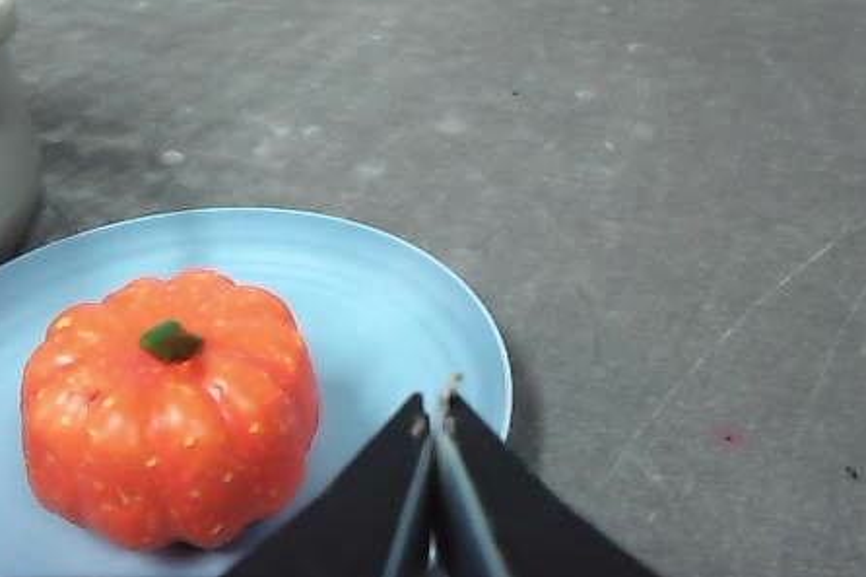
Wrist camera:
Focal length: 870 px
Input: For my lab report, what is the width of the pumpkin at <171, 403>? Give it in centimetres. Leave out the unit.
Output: 7.6
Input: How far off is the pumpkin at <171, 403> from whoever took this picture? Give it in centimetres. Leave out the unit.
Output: 22.1
